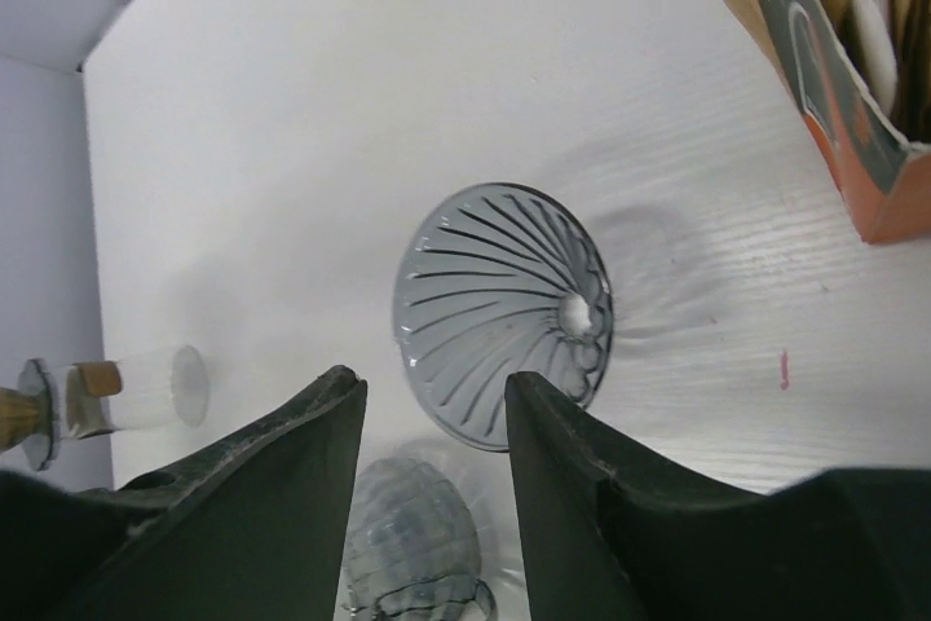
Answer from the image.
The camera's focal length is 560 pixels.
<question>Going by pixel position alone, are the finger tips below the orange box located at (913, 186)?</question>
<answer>yes</answer>
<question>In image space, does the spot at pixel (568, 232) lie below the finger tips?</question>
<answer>no</answer>
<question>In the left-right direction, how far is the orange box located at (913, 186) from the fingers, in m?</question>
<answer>right by 0.107 metres</answer>
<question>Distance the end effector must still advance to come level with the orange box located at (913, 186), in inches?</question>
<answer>0.7 inches</answer>
